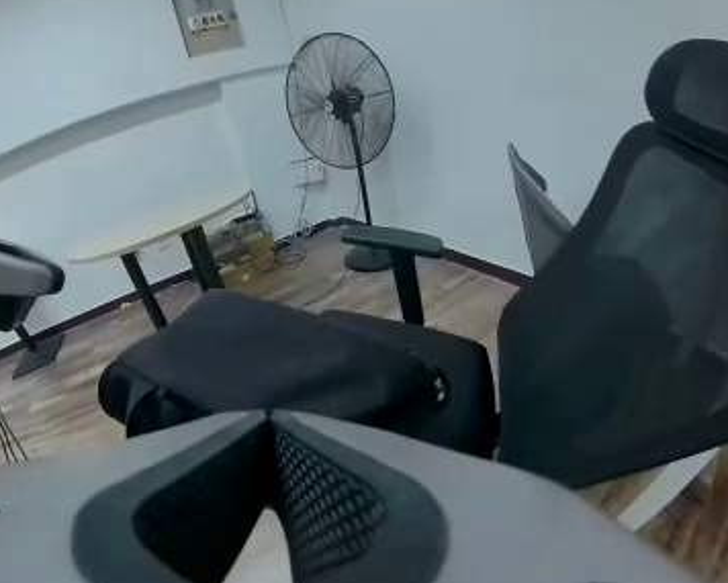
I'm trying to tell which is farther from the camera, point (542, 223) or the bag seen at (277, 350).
Point (542, 223)

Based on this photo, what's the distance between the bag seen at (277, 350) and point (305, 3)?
Around 2.62 m

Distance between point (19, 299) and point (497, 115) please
Around 1.71 m

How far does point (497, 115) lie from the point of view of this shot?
Around 1.32 m

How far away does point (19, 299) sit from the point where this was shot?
Around 0.16 m

